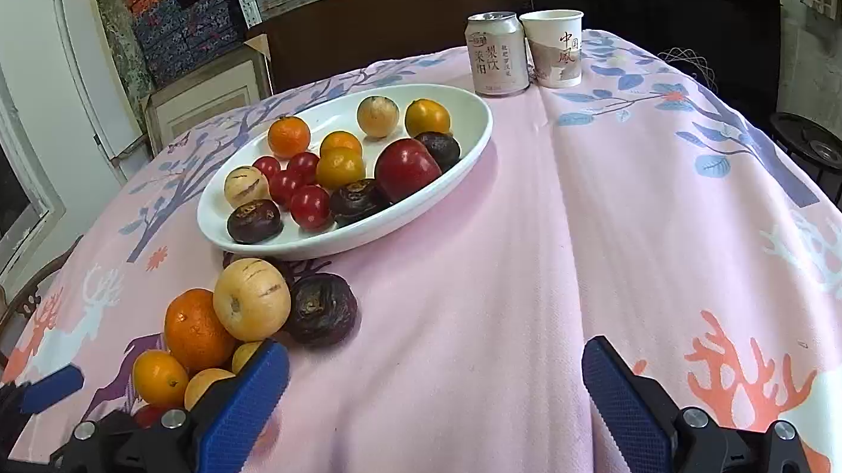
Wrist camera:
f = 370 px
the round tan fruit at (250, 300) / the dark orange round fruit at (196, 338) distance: 49 millimetres
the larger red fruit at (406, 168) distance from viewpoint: 209 millimetres
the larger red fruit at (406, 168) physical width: 35 millimetres
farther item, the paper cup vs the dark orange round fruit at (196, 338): The paper cup
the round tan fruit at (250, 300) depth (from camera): 156 millimetres
